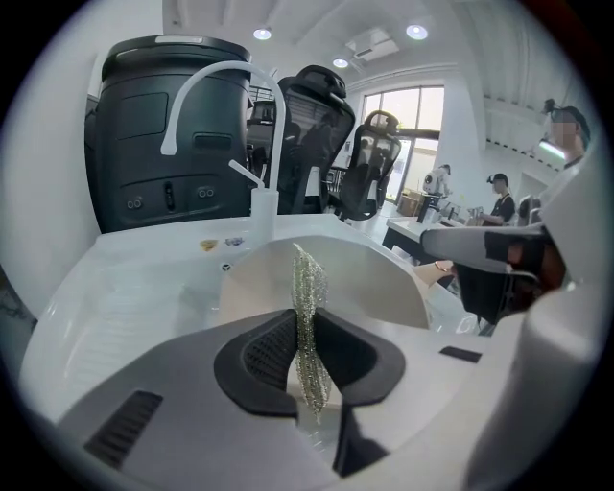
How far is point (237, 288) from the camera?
20.1cm

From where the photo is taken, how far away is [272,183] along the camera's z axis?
0.27 metres

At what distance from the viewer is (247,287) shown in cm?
22.1

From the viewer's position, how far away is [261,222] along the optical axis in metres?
0.29

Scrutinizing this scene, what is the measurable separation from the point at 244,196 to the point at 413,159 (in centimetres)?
529.8

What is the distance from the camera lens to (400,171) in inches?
152.68

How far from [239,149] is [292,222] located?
0.33m

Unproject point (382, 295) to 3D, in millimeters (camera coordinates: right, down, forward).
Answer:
(150, 106, 254)

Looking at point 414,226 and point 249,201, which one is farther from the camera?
point 414,226

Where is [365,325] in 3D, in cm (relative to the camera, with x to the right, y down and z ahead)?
(3.4, 4.8, 7.2)

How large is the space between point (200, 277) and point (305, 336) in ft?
0.84

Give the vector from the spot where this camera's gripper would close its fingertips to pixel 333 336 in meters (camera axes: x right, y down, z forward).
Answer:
(0.009, 0.005, -0.031)

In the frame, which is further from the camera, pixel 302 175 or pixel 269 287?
pixel 302 175

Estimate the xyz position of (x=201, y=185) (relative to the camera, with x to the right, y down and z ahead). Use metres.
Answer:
(-0.322, -0.176, 0.376)

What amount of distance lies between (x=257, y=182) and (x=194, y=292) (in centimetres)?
24.9

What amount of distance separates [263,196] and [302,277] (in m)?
0.21

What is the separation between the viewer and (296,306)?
101 millimetres

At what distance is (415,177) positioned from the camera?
357.2cm

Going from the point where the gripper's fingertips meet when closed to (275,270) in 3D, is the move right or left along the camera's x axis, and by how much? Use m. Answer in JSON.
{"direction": "left", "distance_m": 0.069}

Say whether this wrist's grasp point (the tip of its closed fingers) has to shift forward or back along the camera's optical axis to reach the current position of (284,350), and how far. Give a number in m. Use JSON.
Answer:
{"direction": "back", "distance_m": 0.028}

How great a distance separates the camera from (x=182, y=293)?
0.691ft

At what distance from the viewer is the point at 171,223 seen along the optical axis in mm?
268

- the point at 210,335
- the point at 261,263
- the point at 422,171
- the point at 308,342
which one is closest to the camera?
the point at 210,335

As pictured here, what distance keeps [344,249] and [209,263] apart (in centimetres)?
28.7

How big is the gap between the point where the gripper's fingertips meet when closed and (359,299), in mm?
230

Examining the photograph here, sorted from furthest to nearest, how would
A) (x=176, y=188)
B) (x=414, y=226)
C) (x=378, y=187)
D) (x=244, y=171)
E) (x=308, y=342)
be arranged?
1. (x=378, y=187)
2. (x=414, y=226)
3. (x=176, y=188)
4. (x=244, y=171)
5. (x=308, y=342)

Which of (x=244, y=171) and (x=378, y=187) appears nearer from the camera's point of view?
(x=244, y=171)
